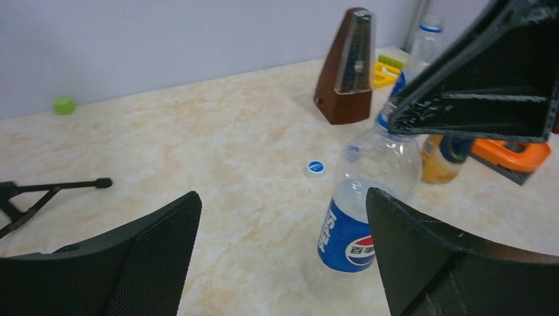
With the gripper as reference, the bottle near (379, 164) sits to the right.
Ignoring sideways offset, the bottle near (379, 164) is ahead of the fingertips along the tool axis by 4.1 centimeters.
